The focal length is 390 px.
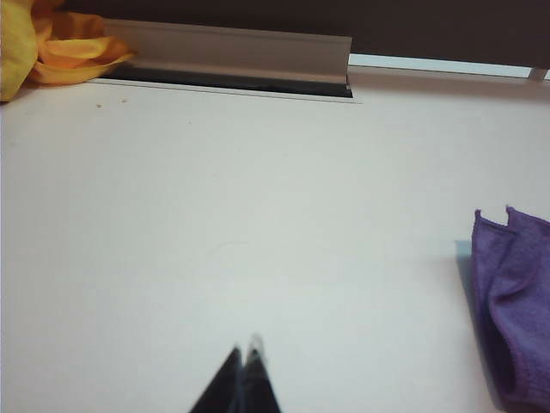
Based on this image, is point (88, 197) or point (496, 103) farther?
point (496, 103)

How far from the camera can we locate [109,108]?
463mm

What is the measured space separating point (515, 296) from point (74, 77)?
0.54 m

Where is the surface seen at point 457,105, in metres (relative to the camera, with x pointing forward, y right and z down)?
(0.532, 0.238, -0.138)

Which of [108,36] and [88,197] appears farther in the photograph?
[108,36]

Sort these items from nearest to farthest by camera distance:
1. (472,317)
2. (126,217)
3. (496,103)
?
(472,317) → (126,217) → (496,103)

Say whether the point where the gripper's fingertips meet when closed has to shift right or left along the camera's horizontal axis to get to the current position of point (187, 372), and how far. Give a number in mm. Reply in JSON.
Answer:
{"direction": "left", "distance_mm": 42}

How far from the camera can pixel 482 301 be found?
25.0 cm

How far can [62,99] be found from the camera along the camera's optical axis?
1.569 ft

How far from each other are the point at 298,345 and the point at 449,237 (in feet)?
0.53

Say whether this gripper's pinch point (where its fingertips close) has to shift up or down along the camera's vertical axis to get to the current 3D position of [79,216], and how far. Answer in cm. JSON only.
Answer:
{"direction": "up", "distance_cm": 3.1}

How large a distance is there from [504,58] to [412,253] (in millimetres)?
482

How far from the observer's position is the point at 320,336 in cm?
23.3

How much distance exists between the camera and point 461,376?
0.716ft

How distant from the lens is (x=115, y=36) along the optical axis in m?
0.58

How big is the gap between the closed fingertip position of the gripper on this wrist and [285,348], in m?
0.14

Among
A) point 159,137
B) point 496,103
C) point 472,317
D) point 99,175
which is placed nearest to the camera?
point 472,317

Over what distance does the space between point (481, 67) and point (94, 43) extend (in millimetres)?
593

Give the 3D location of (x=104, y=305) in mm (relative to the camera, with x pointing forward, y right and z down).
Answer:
(242, -110, 60)

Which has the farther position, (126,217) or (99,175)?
(99,175)

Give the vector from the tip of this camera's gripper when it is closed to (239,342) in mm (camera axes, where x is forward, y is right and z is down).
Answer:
(133, -16, 40)

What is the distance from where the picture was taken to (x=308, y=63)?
592 mm

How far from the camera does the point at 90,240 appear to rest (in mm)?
287

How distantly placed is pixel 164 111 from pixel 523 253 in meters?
0.39

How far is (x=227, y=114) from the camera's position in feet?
1.54

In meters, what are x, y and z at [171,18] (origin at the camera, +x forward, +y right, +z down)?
(0.584, -0.165, -0.281)

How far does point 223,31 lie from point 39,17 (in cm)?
24.4
